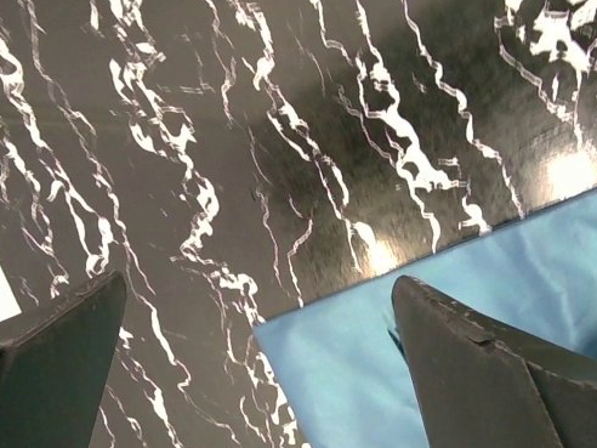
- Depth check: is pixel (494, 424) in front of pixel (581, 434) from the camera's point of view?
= no
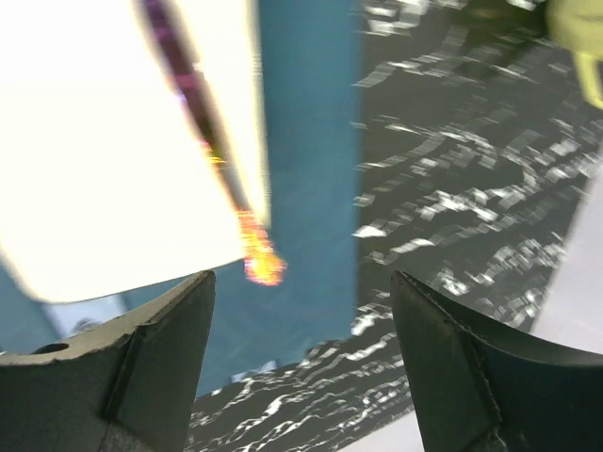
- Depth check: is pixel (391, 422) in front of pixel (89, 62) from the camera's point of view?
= no
